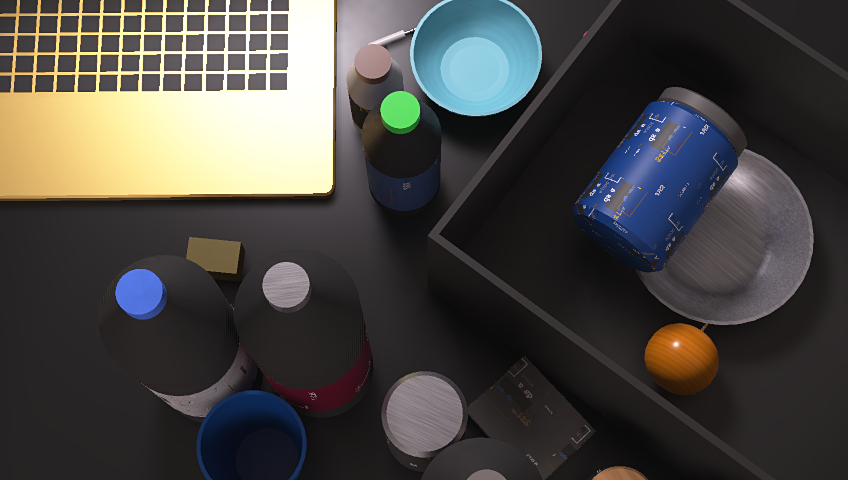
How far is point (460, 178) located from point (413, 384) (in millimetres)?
240

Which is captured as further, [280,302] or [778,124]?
[778,124]

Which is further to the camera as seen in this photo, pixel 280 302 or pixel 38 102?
pixel 38 102

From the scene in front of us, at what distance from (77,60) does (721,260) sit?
1.961ft

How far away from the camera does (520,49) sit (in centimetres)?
124.8

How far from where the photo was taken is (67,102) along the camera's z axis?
48.81 inches

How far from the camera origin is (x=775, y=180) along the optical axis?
47.27 inches

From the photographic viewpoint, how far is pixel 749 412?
3.859 feet

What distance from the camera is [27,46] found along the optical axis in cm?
125.2

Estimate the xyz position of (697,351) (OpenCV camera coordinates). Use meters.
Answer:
(0.222, 0.090, 1.130)

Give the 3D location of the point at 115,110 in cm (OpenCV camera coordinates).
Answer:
(-27.4, -11.5, 123.8)

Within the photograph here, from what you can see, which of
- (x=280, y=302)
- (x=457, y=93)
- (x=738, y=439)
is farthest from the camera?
(x=457, y=93)

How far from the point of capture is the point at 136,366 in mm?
947

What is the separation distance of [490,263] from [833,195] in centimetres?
30.9

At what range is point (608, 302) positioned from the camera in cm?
120.1

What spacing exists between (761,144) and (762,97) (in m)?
0.061

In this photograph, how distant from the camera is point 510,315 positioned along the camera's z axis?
1.088 meters
